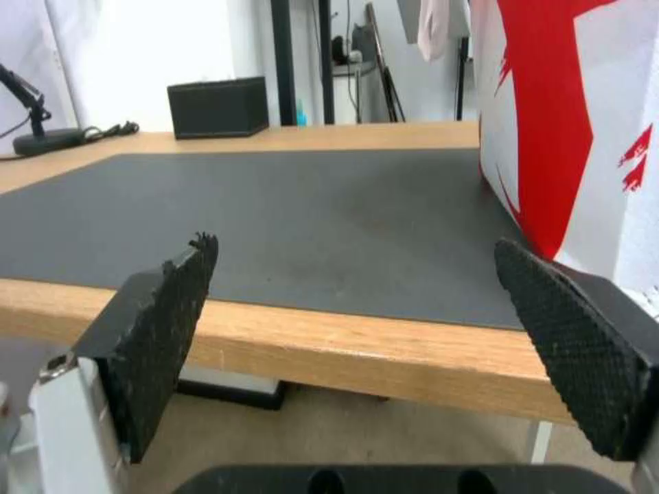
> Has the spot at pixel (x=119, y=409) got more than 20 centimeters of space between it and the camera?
No.
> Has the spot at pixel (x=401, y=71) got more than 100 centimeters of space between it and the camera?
Yes.
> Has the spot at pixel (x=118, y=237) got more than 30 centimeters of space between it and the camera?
Yes.
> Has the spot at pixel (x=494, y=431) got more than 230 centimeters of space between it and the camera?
No.
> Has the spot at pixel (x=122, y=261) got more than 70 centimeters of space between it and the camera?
No.
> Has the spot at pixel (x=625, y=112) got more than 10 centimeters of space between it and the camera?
Yes.
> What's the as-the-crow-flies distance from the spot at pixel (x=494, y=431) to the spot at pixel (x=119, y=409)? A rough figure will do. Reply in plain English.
Between the spot at pixel (x=494, y=431) and the spot at pixel (x=119, y=409), the distance is 121 centimeters.
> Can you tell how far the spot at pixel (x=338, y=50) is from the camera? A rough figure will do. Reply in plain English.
From where the picture was taken, the spot at pixel (x=338, y=50) is about 213 centimeters away.
